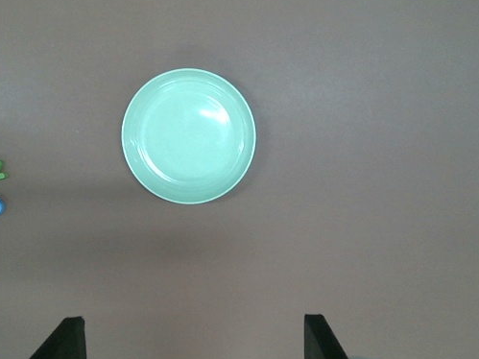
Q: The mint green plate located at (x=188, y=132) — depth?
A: approx. 566 millimeters
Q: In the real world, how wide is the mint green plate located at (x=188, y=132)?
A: approx. 201 millimeters
